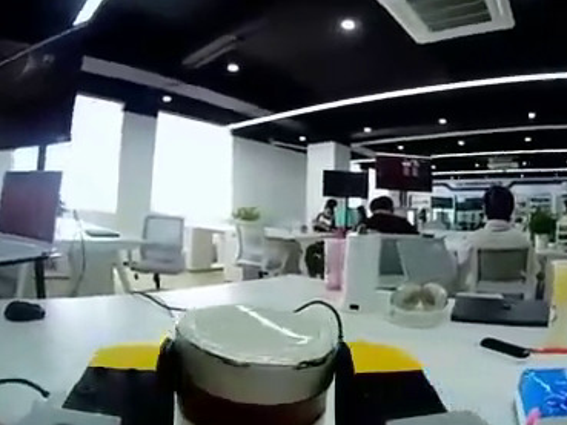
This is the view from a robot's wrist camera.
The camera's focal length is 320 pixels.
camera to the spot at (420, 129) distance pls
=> 528 cm
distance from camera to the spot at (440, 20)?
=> 204 cm
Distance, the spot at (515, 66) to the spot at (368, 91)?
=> 220 cm
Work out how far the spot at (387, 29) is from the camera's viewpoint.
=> 282 cm
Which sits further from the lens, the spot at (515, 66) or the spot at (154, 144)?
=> the spot at (154, 144)
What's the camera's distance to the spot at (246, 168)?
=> 620 cm
